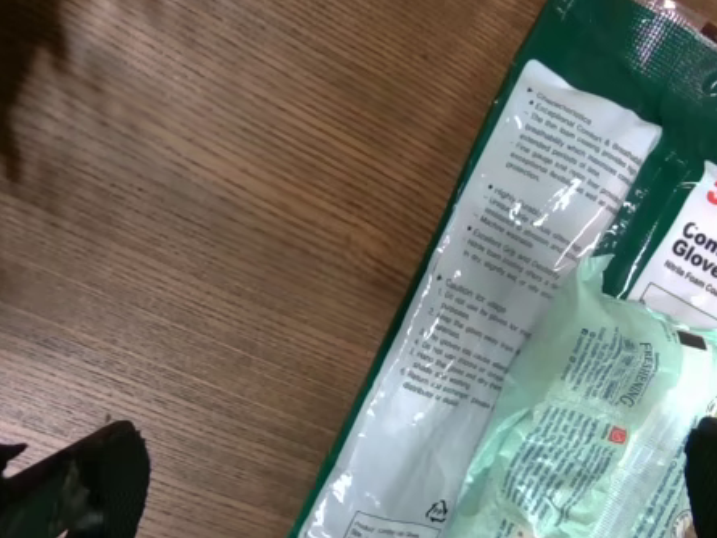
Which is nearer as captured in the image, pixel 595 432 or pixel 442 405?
pixel 595 432

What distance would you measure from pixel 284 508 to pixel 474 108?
0.510 ft

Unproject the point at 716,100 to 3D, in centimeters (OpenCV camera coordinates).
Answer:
(13.0, -6.1, 17.5)

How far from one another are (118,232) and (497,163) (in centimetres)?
12.7

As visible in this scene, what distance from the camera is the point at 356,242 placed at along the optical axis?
0.181 metres

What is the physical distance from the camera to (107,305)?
0.182 m

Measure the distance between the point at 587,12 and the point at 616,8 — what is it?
1.1 cm

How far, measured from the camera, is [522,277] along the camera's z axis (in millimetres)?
177

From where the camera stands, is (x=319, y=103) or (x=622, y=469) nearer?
(x=622, y=469)

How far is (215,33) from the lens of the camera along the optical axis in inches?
6.85

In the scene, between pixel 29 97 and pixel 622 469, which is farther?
pixel 29 97

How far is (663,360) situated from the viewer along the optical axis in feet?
0.460

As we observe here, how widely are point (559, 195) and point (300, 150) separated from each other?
89mm

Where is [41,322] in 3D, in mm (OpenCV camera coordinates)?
(-102, 18, 182)

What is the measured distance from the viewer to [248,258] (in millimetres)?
181

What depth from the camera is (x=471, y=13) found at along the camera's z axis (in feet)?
0.571

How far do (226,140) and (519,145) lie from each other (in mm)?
98

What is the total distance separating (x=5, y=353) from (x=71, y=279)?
0.105 ft

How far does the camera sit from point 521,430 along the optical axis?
6.07 inches

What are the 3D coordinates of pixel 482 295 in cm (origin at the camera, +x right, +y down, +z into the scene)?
(4.3, 0.9, 17.9)

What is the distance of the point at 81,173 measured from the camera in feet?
0.583
